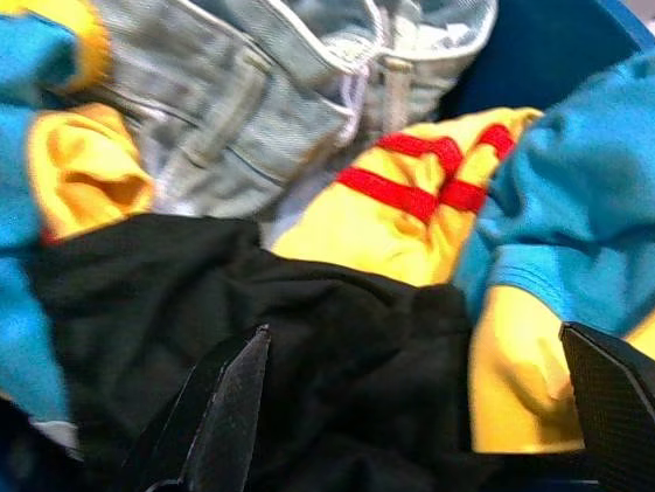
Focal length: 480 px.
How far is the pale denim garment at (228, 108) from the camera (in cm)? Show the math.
Real span ~ 9.2 cm
Endpoints: (117, 108), (360, 108)
Span in pixels = 360 - 117 = 243 px
Distance = focal length * real span / span in pixels = 480 * 9.2 / 243 = 18.2 cm
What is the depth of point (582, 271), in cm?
14.7
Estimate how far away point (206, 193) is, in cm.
20.9
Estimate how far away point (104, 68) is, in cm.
16.1
